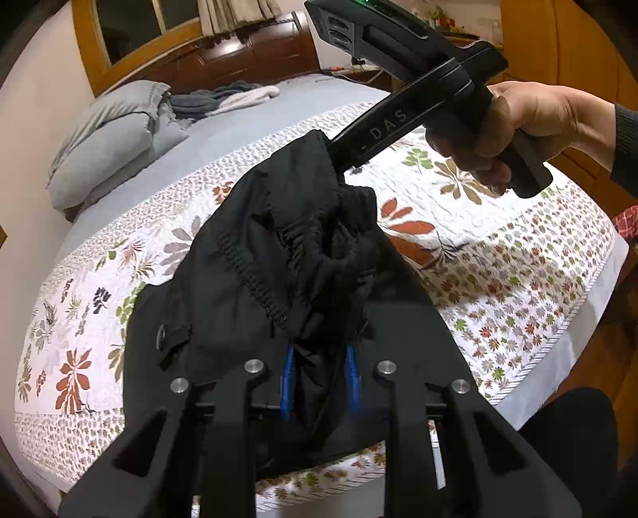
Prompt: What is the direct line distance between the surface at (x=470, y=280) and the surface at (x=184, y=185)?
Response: About 779 mm apart.

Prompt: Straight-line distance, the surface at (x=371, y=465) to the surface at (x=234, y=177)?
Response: Around 666 mm, point to point.

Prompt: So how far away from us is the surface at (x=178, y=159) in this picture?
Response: Somewhere near 836 mm.

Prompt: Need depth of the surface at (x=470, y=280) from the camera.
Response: Looks like 270 mm.

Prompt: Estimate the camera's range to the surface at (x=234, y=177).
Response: Estimated at 599 mm.

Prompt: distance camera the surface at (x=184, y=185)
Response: It's roughly 654 mm from the lens.

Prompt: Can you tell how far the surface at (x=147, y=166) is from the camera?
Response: Approximately 914 mm.

